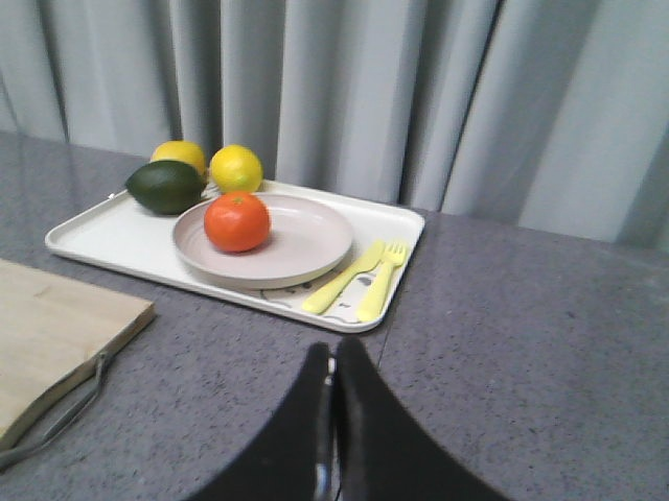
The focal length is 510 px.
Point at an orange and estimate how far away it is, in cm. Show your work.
Location: (237, 223)
Opposite edges: (204, 228), (268, 215)
Size in pixels = sqrt((268 - 204)^2 + (228 - 215)^2) = 65 px
Physical size: about 7.0 cm
Distance from the camera = focal length * physical size / size in pixels = 510 * 7.0 / 65 = 54.9 cm
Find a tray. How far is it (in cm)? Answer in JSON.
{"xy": [117, 235], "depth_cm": 58.5}
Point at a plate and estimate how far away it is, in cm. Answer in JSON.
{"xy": [309, 239], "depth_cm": 61.3}
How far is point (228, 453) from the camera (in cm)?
34.5
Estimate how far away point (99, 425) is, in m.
0.359
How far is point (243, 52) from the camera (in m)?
0.711
